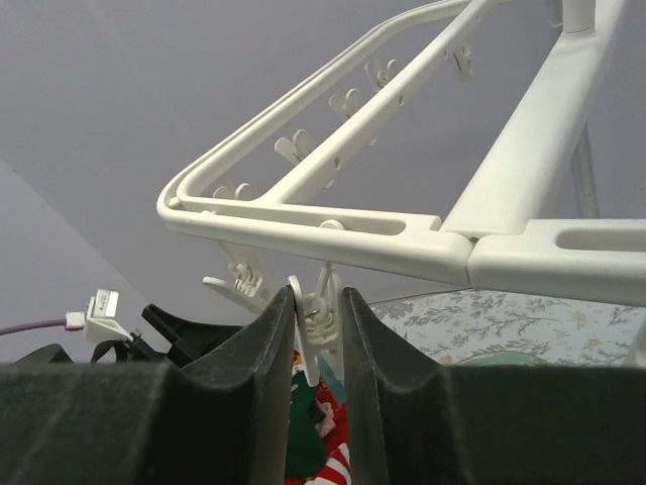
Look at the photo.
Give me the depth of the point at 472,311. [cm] 66.0 centimetres
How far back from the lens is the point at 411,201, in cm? 64.6 centimetres
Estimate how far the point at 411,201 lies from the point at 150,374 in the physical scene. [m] 0.638 metres
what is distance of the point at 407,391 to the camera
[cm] 3.9 centimetres
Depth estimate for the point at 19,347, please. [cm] 69.8 centimetres
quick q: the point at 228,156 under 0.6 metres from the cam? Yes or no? yes
